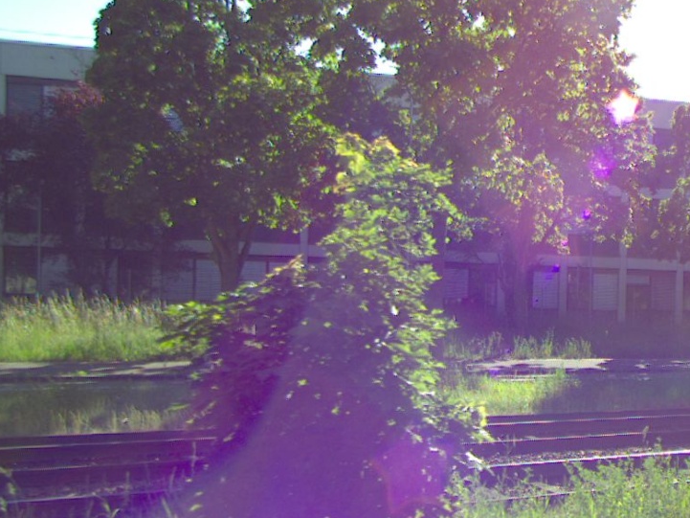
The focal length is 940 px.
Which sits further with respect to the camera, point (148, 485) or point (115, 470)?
point (115, 470)

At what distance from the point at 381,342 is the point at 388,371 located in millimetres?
111

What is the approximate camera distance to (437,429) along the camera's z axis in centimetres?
368

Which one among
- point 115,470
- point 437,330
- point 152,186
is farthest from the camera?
point 152,186

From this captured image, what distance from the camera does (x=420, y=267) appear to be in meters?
4.24

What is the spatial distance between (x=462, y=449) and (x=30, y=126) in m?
40.5

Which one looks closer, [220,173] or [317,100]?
[317,100]

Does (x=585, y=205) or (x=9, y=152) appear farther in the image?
(x=9, y=152)

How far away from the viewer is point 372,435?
3.57 metres

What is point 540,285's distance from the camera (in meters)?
52.1

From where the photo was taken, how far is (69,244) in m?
41.8

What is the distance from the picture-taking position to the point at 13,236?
49658mm

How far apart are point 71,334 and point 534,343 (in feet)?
46.3

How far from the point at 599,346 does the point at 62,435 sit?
2328cm

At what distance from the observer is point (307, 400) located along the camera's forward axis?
3.64 metres

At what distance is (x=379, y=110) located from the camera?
15.1 metres

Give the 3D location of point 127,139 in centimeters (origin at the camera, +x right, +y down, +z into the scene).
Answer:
(-568, -305, 2732)

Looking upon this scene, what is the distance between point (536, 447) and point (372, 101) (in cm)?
656

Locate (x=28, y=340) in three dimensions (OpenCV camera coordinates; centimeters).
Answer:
(-775, 203, 2552)

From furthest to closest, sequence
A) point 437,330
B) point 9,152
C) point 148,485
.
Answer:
1. point 9,152
2. point 148,485
3. point 437,330

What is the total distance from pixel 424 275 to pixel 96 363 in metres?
19.3

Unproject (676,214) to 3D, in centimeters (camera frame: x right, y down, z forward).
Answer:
(1333, -177, 3648)

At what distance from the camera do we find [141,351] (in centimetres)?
2545
